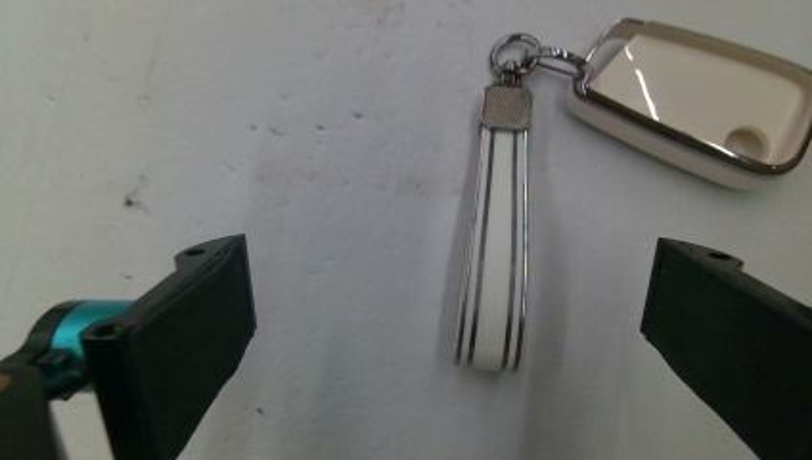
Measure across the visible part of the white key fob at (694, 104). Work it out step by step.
Actual size ≈ 4.1 cm
Opposite edges: (674, 165), (716, 39)
Size in the image = sqrt((716 - 674)^2 + (165 - 39)^2) = 133 px
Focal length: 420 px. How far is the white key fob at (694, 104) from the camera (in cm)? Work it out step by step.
Depth = focal length * actual size / size in the image = 420 * 4.1 / 133 = 12.9 cm
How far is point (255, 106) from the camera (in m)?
0.15
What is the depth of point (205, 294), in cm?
7.5
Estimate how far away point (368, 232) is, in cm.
14.1
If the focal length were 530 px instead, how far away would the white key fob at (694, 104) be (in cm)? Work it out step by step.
Depth = focal length * actual size / size in the image = 530 * 4.1 / 133 = 16.3 cm
